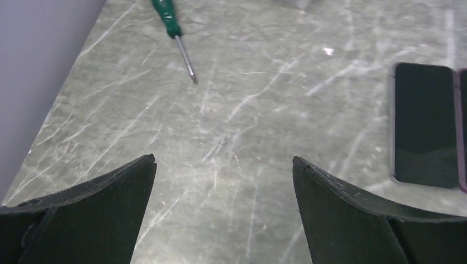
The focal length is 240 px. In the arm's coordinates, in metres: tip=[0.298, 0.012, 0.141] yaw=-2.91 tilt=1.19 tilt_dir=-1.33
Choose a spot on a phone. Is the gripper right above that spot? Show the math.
Phone: at (425, 146)
Spot straight below the gripper: (230, 182)
Offset right in the picture ≈ 0.217 m
Offset up in the picture ≈ 0.038 m
Picture right, in the arm's axes = (cos(yaw), sin(yaw)) = (cos(-2.91), sin(-2.91)) = (-0.973, -0.230)
Picture up, in the arm's axes = (-sin(yaw), cos(yaw)) = (0.230, -0.973)
Move = offset right * picture right + offset up * picture up = 0.217 * (-0.973, -0.230) + 0.038 * (0.230, -0.973) = (-0.202, -0.087) m
Goal = tip + move = (0.298, 0.012) + (-0.202, -0.087) = (0.096, -0.075) m
Length of the move = sqrt((-0.202)^2 + (-0.087)^2) = 0.220 m
Lined up (within 0.02 m)? 0.220 >= 0.02, so no
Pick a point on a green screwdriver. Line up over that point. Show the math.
Green screwdriver: at (175, 30)
Spot straight below the gripper: (230, 182)
Offset right in the picture ≈ -0.073 m
Offset up in the picture ≈ 0.193 m
Picture right, in the arm's axes = (cos(yaw), sin(yaw)) = (cos(-2.91), sin(-2.91)) = (-0.973, -0.230)
Picture up, in the arm's axes = (-sin(yaw), cos(yaw)) = (0.230, -0.973)
Move = offset right * picture right + offset up * picture up = -0.073 * (-0.973, -0.230) + 0.193 * (0.230, -0.973) = (0.115, -0.171) m
Goal = tip + move = (0.298, 0.012) + (0.115, -0.171) = (0.413, -0.159) m
Length of the move = sqrt(0.115^2 + (-0.171)^2) = 0.206 m
Lined up before the move (within 0.02 m)? 0.206 >= 0.02, so no
